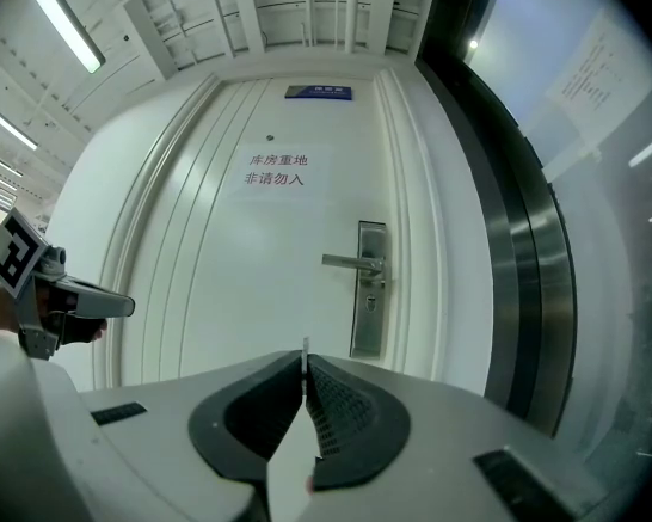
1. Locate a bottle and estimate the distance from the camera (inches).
not in frame
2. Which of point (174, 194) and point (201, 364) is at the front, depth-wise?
point (201, 364)
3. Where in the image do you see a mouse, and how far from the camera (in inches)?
not in view
